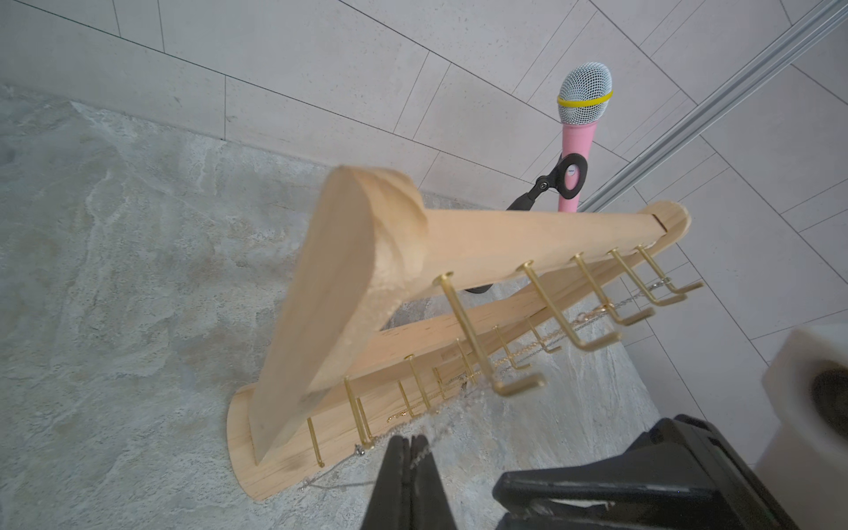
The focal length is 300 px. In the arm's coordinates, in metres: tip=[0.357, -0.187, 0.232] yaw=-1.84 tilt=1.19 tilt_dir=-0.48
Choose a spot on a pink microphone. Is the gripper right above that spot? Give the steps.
Pink microphone: at (587, 85)
Where the gripper would land: (412, 445)
Error right in the picture: about 0.164 m
Error up in the picture: about 0.304 m
Picture right, in the arm's axes = (cos(yaw), sin(yaw)) = (cos(-1.84), sin(-1.84)) = (-0.266, -0.964)
Picture up, in the arm's axes = (-sin(yaw), cos(yaw)) = (0.964, -0.266)
Move = error right * picture right + error up * picture up = 0.164 * (-0.266, -0.964) + 0.304 * (0.964, -0.266) = (0.249, -0.239) m
Target = tip + move = (0.357, -0.187) + (0.249, -0.239) = (0.606, -0.426) m
Distance to move = sqrt(0.249^2 + (-0.239)^2) = 0.345 m
Lined up (within 0.02 m)? 0.345 >= 0.02, so no
